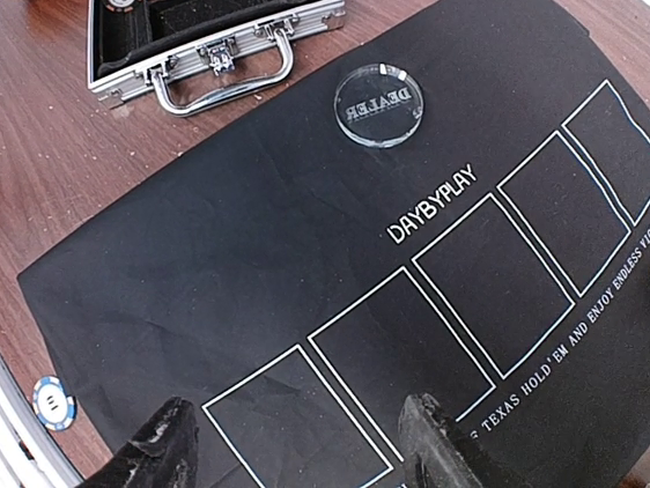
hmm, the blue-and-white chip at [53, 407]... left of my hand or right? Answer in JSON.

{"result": "left"}

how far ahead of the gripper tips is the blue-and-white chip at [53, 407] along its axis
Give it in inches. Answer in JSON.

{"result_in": 3.2}

